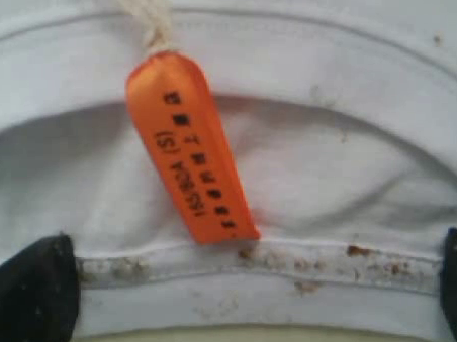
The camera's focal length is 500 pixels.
Does the orange neck tag at [191, 149] measure less than 30 millimeters from side to side?
yes
